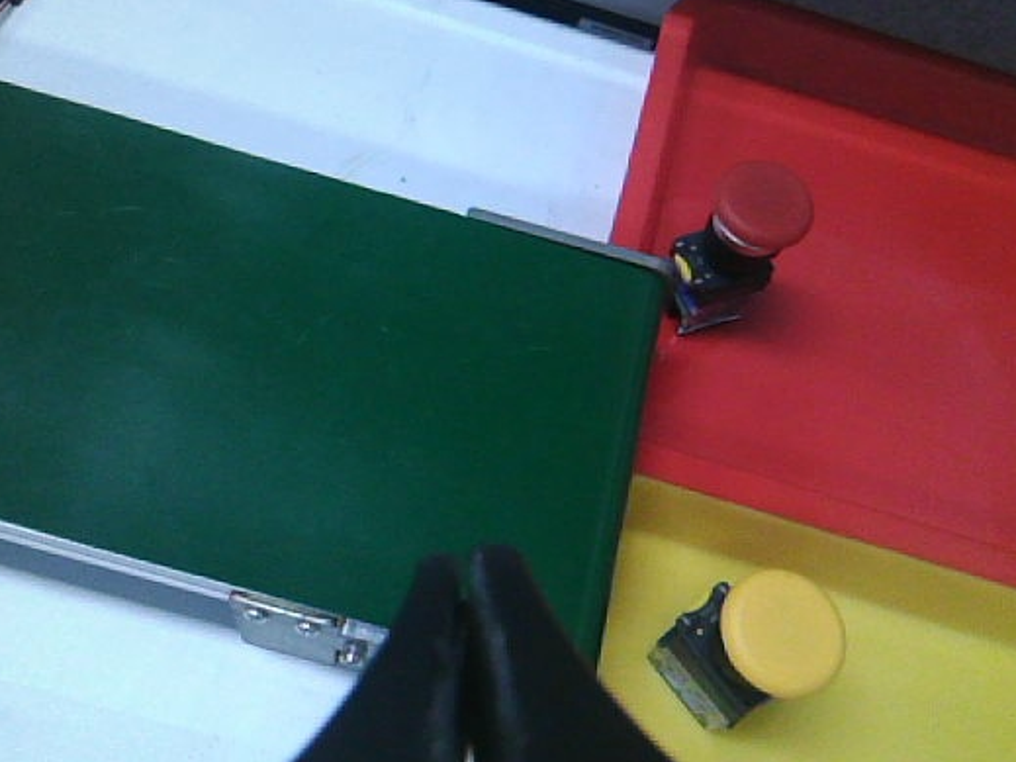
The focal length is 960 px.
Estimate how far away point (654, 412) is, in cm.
39.5
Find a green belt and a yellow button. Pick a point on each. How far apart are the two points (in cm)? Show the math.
Green belt: pixel (194, 349), depth ≈ 31.3 cm
Yellow button: pixel (764, 643), depth ≈ 28.7 cm
Gap across the image ≈ 19.6 cm
Depth gap = 31.3 − 28.7 = 2.6 cm
Distance = √(gap across the image² + depth gap²) = √(19.6² + 2.6²) = 19.8 cm
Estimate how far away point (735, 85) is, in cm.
47.6
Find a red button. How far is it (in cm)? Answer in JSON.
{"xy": [744, 234], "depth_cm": 35.3}
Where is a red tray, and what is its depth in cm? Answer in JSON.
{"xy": [942, 330], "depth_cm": 43.3}
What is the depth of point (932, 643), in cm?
37.1
